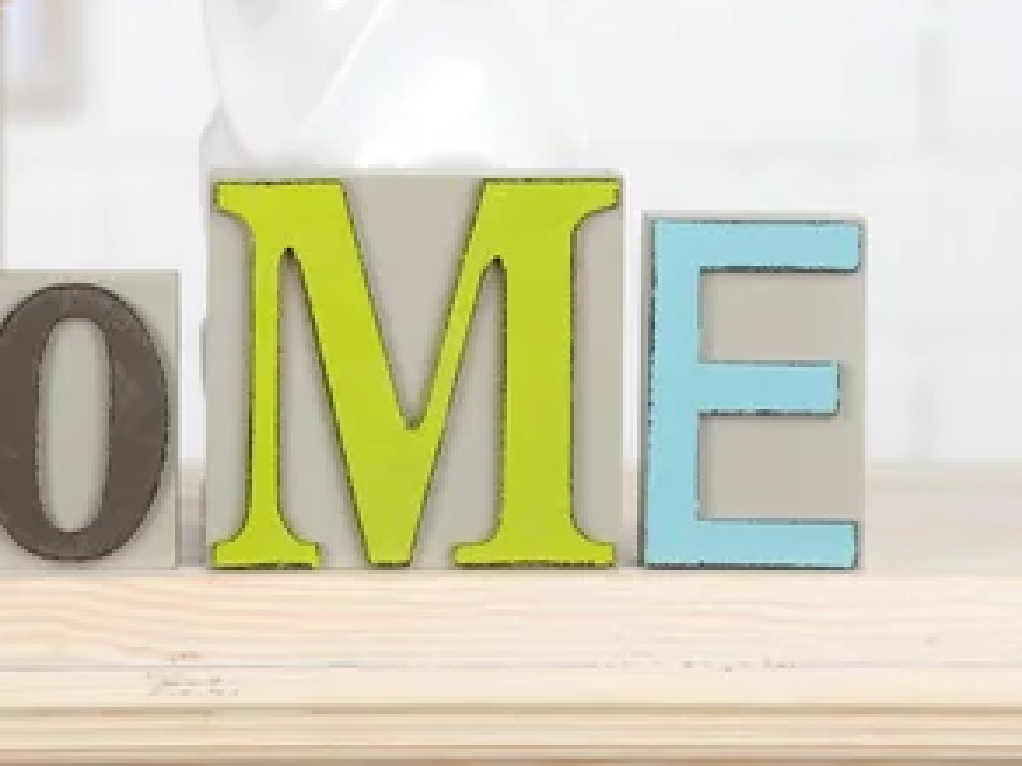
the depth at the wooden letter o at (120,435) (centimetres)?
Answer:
103.9
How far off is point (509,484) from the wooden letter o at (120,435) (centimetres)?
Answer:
10.2
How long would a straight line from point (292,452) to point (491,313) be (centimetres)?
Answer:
6.3
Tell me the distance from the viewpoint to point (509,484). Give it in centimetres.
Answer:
104.2
